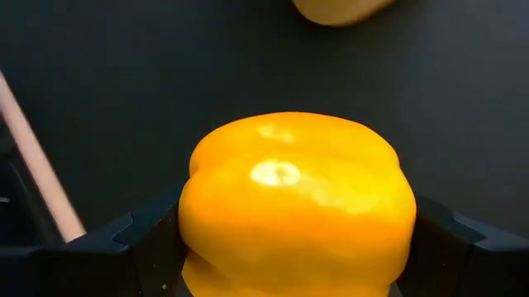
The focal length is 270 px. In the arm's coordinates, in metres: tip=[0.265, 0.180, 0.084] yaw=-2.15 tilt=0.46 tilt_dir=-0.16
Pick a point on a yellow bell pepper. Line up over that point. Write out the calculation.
Yellow bell pepper: pixel (296, 213)
Where the gripper would land: (290, 194)
Error right in the picture ≈ 0.006 m
Error up in the picture ≈ -0.001 m
Picture right, in the arm's axes = (cos(yaw), sin(yaw)) = (cos(-2.15), sin(-2.15)) = (-0.547, -0.837)
Picture up, in the arm's axes = (-sin(yaw), cos(yaw)) = (0.837, -0.547)
Move = error right * picture right + error up * picture up = 0.006 * (-0.547, -0.837) + (-0.001) * (0.837, -0.547) = (-0.004, -0.004) m
Goal = tip + move = (0.265, 0.180) + (-0.004, -0.004) = (0.261, 0.176) m
Length of the move = sqrt((-0.004)^2 + (-0.004)^2) = 0.006 m
Lined up already (within 0.02 m)? 0.006 < 0.02, so yes
